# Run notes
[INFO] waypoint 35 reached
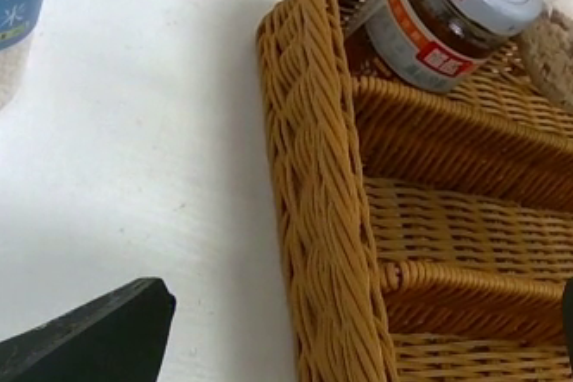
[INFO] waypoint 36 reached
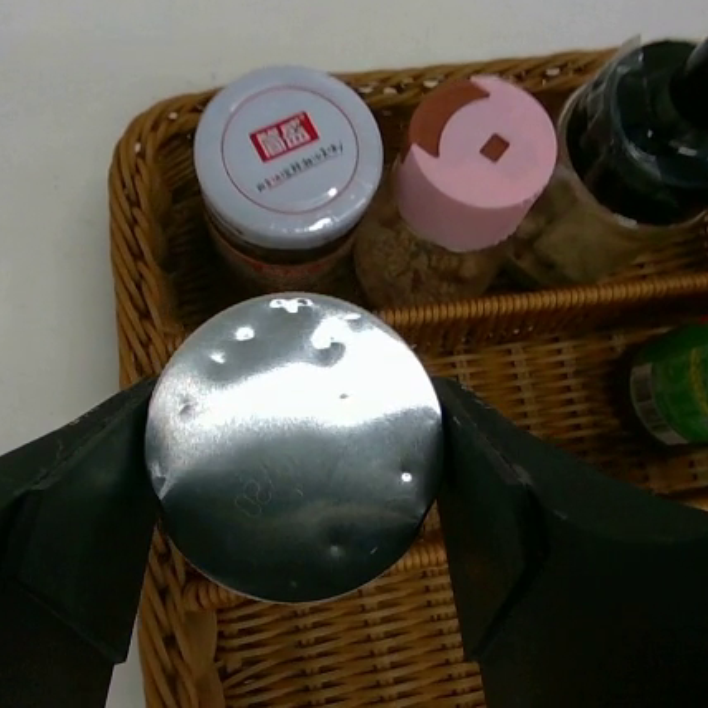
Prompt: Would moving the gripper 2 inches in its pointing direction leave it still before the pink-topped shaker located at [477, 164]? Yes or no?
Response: Yes.

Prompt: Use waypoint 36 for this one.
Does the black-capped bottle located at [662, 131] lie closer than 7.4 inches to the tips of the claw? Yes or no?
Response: Yes.

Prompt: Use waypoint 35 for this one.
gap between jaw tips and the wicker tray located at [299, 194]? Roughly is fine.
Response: Estimated at 6 inches.

